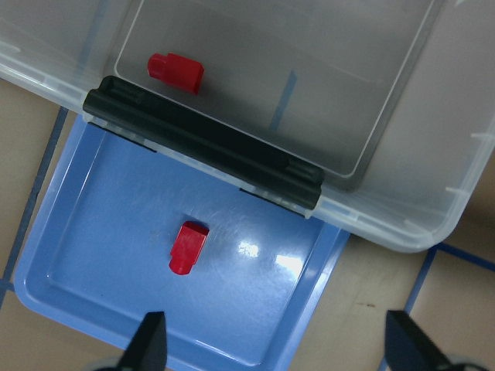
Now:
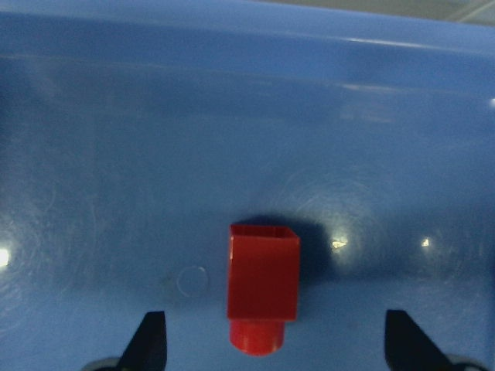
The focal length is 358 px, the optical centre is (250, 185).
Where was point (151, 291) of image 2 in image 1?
[145, 235]
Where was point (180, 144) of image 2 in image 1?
[178, 181]
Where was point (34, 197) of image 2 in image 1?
[113, 181]
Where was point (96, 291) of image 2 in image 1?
[124, 227]
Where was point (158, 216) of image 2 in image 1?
[159, 206]
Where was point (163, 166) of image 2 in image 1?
[168, 187]
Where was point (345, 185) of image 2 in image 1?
[240, 222]
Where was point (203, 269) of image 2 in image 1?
[169, 234]
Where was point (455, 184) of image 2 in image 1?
[288, 239]
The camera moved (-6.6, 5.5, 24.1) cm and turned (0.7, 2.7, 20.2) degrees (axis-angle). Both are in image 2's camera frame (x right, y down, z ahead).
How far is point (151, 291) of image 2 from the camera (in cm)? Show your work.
Match in image 1: (145, 235)
Lens distortion: small
With the camera's turn undone = (145, 235) rotated by (-0.7, -2.7, -20.2) degrees = (152, 277)
Parallax in y = 277 - 291 = -14 px
Pixels from centre = 277 - 185 = 92 px
Depth = (focal length * move down - pixels from centre * move ahead) / parallax = (358 * 5.5 - 92 * 24.1) / (-14) = (1969 - 2217.2) / (-14) = -248.2 / (-14) = 17.7 cm
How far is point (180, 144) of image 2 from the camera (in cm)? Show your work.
Match in image 1: (178, 181)
Lens distortion: small
With the camera's turn undone = (178, 181) rotated by (-0.7, -2.7, -20.2) degrees = (164, 214)
Parallax in y = 214 - 144 = 70 px
Pixels from centre = 214 - 185 = 29 px
Depth = (focal length * move down - pixels from centre * move ahead) / parallax = (358 * 5.5 - 29 * 24.1) / 70 = (1969 - 698.9) / 70 = 1270.1 / 70 = 18.1 cm
